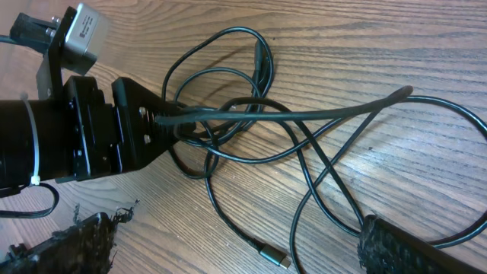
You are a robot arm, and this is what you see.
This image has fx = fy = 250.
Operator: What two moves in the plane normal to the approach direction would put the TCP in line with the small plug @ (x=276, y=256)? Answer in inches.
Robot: right by 1.3 inches; down by 4.9 inches
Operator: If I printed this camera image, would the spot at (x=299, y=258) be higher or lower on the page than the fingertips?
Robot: lower
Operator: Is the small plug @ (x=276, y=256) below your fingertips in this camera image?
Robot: yes
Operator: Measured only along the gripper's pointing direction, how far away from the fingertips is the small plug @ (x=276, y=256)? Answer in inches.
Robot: around 3.5 inches
